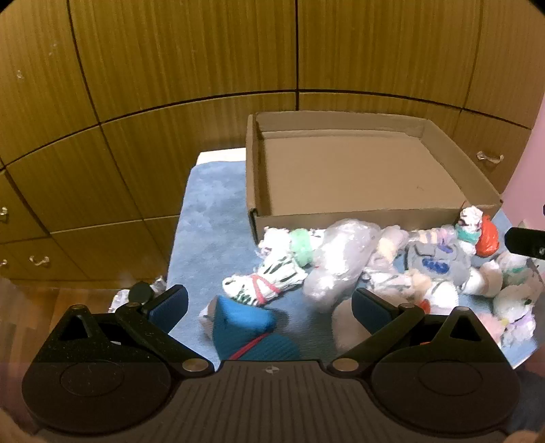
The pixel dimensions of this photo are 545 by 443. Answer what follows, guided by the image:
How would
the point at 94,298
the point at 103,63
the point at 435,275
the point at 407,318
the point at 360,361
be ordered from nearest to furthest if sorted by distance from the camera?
the point at 360,361 → the point at 407,318 → the point at 435,275 → the point at 103,63 → the point at 94,298

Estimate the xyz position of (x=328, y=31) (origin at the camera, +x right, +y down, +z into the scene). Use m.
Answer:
(0.080, -0.277, 0.273)

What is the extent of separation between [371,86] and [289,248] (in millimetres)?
310

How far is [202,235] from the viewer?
272 millimetres

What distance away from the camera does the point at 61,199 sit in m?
0.464

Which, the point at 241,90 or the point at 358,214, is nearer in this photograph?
the point at 358,214

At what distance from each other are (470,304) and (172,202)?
54.0cm

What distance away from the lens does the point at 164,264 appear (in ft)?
2.154

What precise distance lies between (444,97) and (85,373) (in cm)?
53.7

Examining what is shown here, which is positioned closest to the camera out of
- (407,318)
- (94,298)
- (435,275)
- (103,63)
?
(407,318)

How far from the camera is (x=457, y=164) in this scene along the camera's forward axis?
1.026ft

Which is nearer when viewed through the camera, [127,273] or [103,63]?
[103,63]

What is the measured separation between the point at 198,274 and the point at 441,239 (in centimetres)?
24.9

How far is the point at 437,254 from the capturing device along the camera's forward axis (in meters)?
0.202

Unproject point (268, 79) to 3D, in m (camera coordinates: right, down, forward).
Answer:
(-0.007, -0.221, 0.333)

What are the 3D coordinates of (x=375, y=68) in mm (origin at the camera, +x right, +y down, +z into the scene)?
(161, -247, 313)

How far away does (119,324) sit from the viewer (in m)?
0.078

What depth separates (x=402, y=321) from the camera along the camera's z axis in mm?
79

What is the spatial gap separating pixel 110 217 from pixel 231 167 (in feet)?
1.249

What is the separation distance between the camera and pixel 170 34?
0.851 feet

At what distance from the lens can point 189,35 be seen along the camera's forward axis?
10.51 inches

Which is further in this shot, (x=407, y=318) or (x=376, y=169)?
(x=376, y=169)

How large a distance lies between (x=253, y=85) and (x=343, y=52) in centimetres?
14.5
